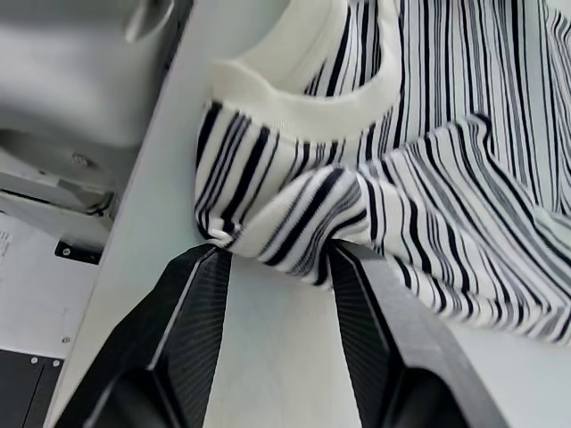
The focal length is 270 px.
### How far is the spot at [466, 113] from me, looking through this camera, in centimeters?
15.9 cm

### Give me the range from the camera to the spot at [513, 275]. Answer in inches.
5.7 in

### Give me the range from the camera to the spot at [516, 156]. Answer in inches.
6.6 in

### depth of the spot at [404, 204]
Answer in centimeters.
12.0 cm

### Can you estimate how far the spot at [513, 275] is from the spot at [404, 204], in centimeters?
8.3 cm

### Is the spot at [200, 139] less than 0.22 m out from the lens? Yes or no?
yes

